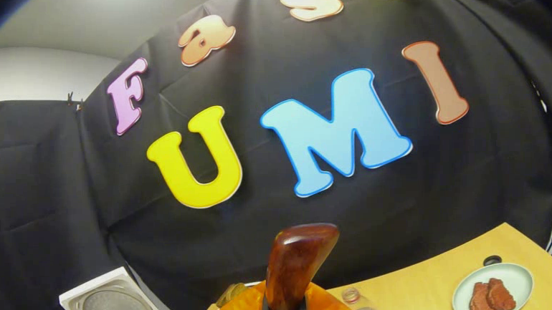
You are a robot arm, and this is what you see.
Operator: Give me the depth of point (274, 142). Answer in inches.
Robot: The camera is separated from point (274, 142) by 27.4 inches.
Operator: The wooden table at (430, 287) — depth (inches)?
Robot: Along the camera's viewing axis, the wooden table at (430, 287) is 15.5 inches out.
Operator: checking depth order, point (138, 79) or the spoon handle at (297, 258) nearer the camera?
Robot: Of point (138, 79) and the spoon handle at (297, 258), the lower depth value goes to the spoon handle at (297, 258).
